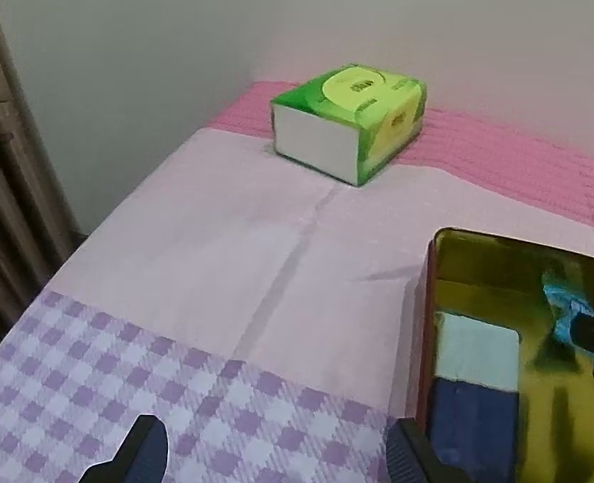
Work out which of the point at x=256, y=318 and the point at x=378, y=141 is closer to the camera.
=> Depth-wise, of the point at x=256, y=318 and the point at x=378, y=141, the nearer is the point at x=256, y=318.
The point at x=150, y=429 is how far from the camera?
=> Along the camera's viewing axis, the point at x=150, y=429 is 9.6 centimeters out.
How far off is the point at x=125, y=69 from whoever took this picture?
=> The camera sees the point at x=125, y=69 at a depth of 62.2 centimeters.
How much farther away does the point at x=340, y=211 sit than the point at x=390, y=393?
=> Measured from the camera, the point at x=340, y=211 sits behind the point at x=390, y=393 by 12.0 centimeters.
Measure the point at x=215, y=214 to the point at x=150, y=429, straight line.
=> The 3D distance between the point at x=215, y=214 and the point at x=150, y=429 comes to 26.7 centimeters.
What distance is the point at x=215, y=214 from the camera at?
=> The photo places the point at x=215, y=214 at a depth of 35.2 centimeters.
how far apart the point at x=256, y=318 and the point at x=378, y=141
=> The actual distance between the point at x=256, y=318 and the point at x=378, y=141 is close to 19.3 centimeters.
